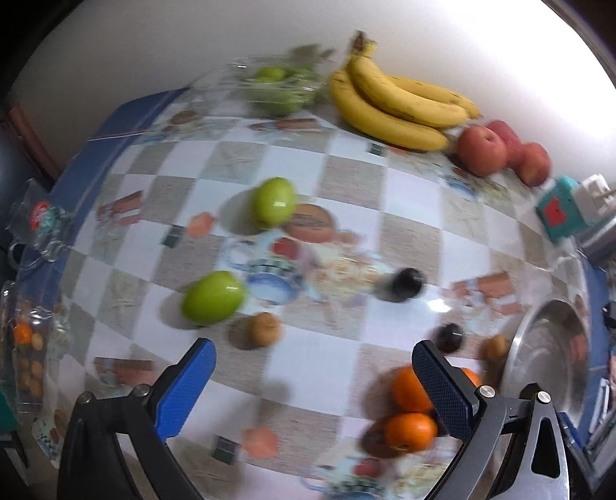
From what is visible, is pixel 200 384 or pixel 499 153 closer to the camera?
pixel 200 384

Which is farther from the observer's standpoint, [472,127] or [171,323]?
[472,127]

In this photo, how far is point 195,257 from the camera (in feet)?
0.656

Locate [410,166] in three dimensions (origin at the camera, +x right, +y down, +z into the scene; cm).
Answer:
(11.6, -12.2, 24.1)

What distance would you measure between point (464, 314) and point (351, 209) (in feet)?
0.487

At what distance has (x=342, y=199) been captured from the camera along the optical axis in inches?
8.74

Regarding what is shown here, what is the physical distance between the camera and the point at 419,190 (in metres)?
0.228

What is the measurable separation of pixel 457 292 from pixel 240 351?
20.1 cm

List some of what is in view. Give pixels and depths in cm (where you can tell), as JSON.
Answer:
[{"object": "glass mug", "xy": [41, 227]}, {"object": "small brown fruit", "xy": [264, 327], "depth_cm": 16.0}]

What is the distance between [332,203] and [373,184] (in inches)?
2.04

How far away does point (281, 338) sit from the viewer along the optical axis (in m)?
0.179

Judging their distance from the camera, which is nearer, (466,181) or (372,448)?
(372,448)

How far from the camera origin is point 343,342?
0.179 metres

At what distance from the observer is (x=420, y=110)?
208mm

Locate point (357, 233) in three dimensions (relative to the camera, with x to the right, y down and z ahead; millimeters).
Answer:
(41, -34, 211)

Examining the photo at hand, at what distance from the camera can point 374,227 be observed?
8.39 inches

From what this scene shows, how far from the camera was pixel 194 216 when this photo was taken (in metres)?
0.215

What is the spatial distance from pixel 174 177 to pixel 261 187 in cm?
13.6
